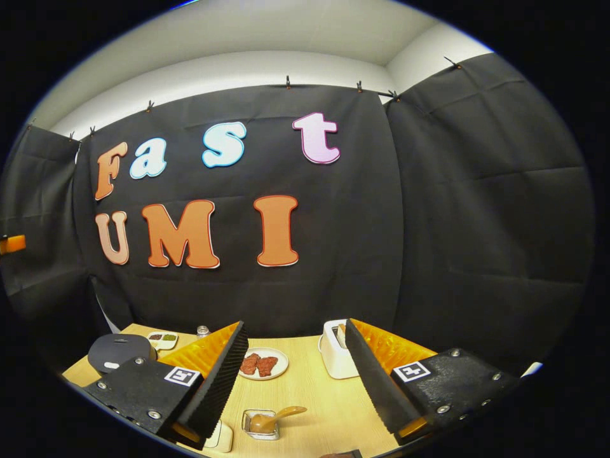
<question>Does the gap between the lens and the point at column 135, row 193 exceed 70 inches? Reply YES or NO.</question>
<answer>NO</answer>
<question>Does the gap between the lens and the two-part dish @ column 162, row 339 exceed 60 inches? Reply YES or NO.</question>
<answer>NO</answer>
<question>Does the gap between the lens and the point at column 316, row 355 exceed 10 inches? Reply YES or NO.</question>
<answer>YES</answer>
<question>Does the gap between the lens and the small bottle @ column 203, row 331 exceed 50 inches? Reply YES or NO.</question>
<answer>NO</answer>
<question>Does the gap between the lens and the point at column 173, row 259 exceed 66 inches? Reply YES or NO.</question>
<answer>NO</answer>
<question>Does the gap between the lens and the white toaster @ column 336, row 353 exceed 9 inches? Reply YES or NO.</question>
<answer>YES</answer>
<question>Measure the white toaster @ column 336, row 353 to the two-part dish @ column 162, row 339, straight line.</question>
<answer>31.5 inches</answer>
